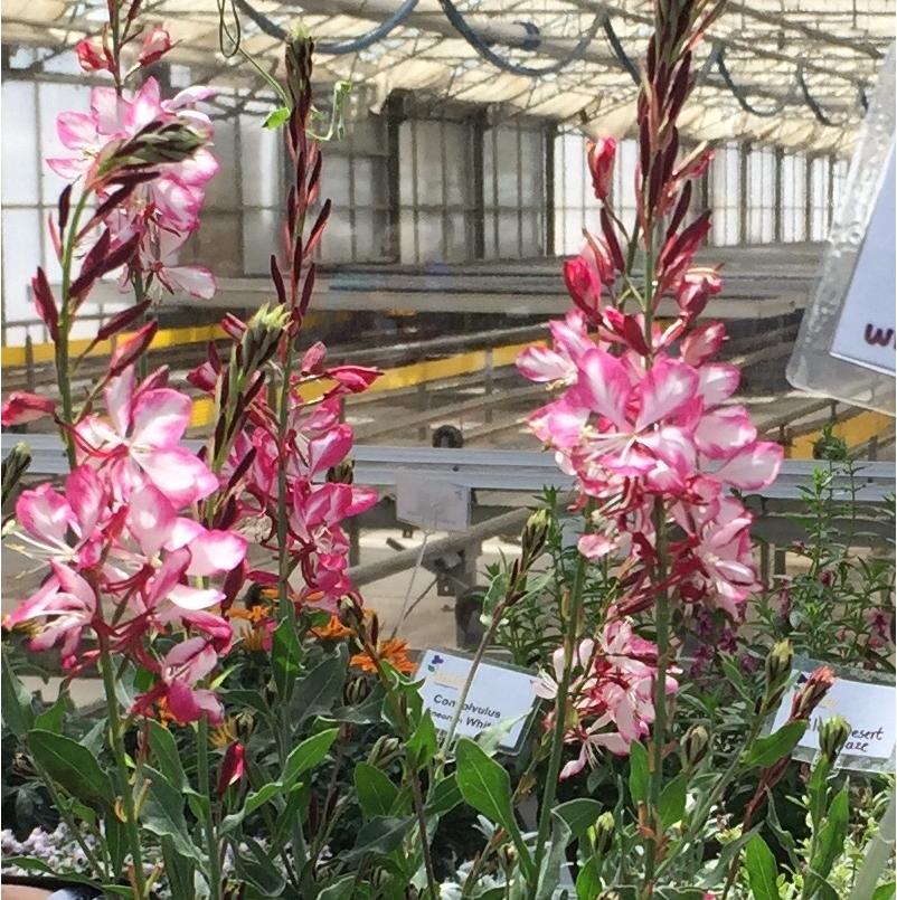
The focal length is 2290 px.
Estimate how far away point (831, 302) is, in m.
0.662
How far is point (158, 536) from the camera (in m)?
0.638
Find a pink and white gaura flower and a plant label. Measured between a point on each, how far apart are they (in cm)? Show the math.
Pink and white gaura flower: pixel (144, 442), depth: about 64.3 cm
Plant label: pixel (871, 291), depth: about 65.2 cm
Offset in the image plane: about 21.0 cm
Depth offset = 65.2 - 64.3 = 0.9 cm
Total distance = sqrt(offset in the image plane^2 + depth offset^2) = sqrt(21.0^2 + 0.9^2) = 21.0 cm
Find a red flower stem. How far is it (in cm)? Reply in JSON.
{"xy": [559, 716], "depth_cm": 72.1}
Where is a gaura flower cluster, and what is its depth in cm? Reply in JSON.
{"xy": [652, 424], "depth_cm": 67.8}
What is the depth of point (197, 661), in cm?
67.4
